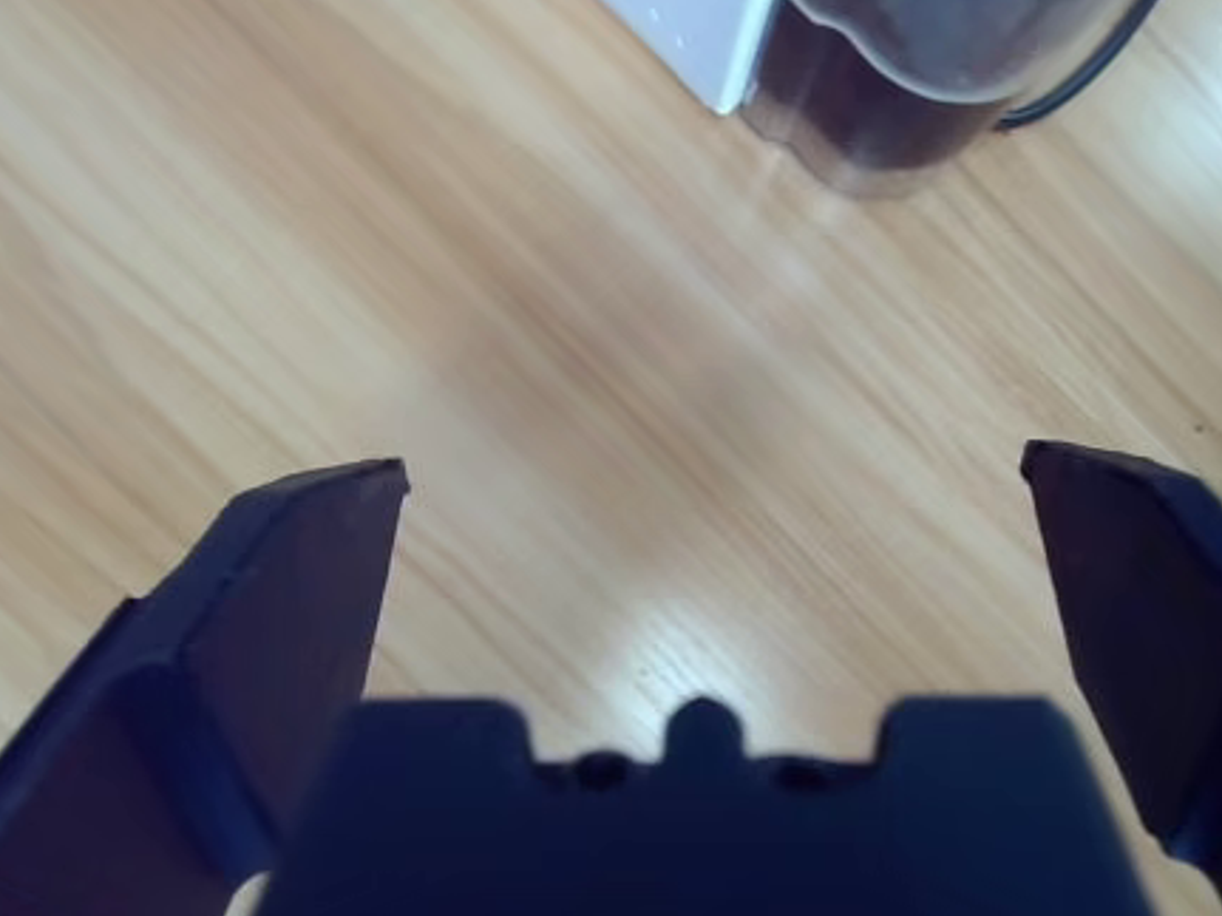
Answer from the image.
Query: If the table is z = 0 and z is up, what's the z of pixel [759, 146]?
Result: 0.0in.
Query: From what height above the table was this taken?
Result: 11.3in.
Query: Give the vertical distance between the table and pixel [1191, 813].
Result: 8.2in.
